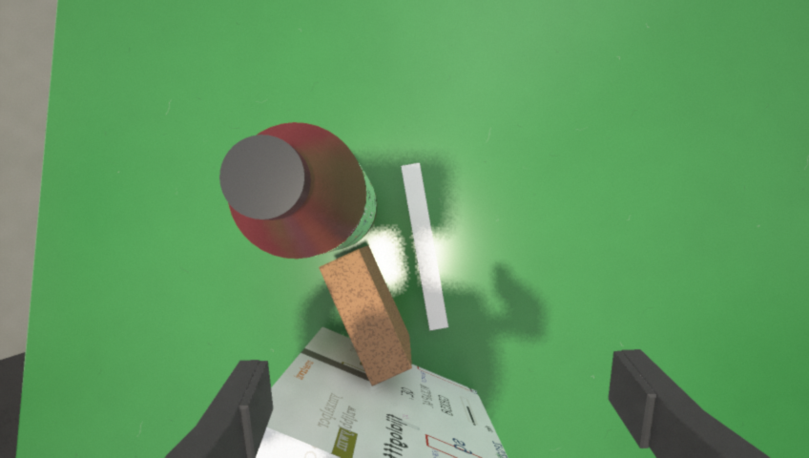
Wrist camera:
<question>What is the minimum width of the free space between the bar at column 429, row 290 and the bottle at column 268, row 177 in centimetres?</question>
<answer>2</answer>
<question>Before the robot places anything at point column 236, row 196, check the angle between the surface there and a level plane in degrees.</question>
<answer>0</answer>
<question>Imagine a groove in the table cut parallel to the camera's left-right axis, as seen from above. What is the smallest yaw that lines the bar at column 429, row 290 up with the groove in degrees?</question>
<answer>80</answer>
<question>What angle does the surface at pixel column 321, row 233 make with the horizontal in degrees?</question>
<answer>63</answer>
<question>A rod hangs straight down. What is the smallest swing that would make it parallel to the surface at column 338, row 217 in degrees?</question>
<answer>27</answer>
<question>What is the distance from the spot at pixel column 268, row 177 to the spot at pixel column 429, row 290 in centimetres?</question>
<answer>21</answer>
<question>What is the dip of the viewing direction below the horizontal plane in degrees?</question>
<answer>89</answer>
